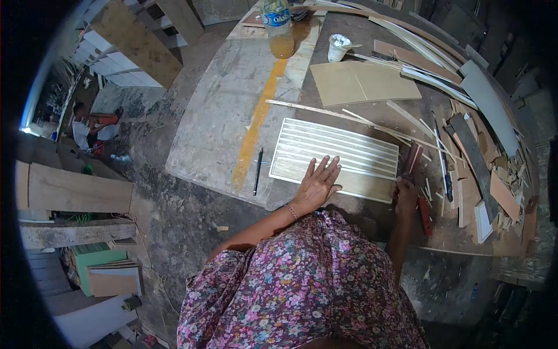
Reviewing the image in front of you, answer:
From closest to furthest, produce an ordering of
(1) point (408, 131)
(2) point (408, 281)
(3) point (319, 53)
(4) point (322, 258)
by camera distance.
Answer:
(4) point (322, 258), (1) point (408, 131), (3) point (319, 53), (2) point (408, 281)

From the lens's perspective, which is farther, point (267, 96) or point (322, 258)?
point (267, 96)

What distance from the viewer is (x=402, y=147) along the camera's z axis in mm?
447

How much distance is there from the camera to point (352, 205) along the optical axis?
442mm

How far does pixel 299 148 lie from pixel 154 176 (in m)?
1.847

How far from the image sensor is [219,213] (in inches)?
55.36

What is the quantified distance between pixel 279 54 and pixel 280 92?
0.187m

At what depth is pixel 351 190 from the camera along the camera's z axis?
44.7 centimetres

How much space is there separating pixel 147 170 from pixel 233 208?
1227 mm

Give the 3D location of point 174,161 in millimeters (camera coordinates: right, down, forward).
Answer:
(-430, -70, 566)

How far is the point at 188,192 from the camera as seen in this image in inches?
57.47

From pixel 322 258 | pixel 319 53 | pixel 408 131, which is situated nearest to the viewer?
pixel 322 258

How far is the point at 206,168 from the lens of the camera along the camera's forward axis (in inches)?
21.50

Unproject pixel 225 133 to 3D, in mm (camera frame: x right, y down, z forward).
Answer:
(-212, -156, 556)

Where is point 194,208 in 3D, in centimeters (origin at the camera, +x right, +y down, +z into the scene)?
(-85.0, 25.0, 144.3)

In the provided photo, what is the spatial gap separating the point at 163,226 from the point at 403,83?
2.158 meters

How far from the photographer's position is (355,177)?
1.469ft

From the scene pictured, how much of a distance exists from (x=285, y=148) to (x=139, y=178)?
2.134 metres

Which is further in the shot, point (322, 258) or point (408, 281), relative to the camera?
point (408, 281)

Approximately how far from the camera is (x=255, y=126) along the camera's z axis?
0.545m

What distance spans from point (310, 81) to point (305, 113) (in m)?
0.123

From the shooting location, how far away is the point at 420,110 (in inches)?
17.78
